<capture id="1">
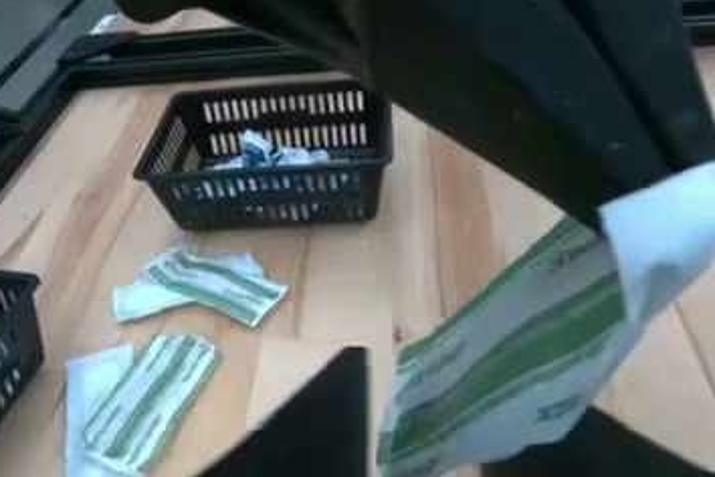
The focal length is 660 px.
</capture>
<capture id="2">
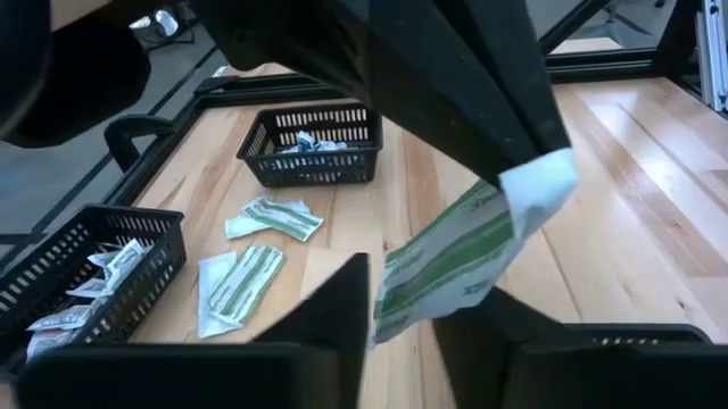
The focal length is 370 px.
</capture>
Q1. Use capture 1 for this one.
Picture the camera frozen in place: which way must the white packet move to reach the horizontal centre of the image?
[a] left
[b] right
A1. [b] right

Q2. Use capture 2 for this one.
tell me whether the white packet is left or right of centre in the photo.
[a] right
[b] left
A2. [b] left

